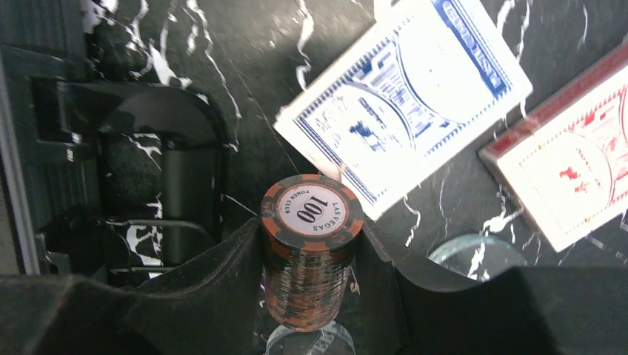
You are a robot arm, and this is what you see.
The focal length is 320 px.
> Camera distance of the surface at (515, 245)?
Approximately 184 millimeters.
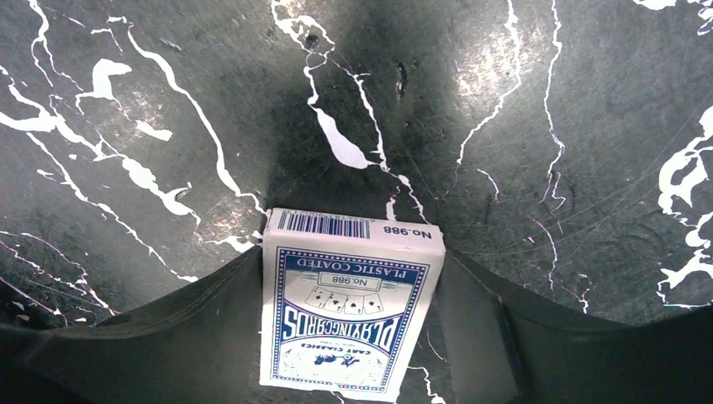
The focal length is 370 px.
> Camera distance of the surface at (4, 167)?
Approximately 131 millimeters.
